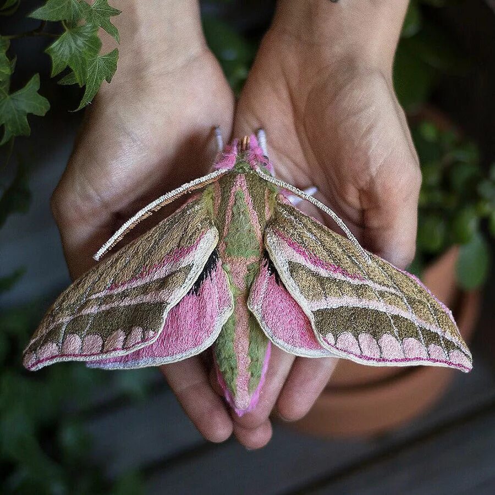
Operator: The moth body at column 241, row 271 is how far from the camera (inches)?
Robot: The depth is 16.6 inches.
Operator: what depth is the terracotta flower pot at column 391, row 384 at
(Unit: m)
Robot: Roughly 0.600 meters from the viewpoint.
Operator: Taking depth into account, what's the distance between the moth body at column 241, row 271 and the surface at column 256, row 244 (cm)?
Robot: I'd say 1.5 centimeters.
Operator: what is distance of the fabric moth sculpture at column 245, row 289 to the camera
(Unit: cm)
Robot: Somewhere near 42.1 centimeters.
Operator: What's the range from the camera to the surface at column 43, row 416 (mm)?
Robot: Looks like 617 millimeters.
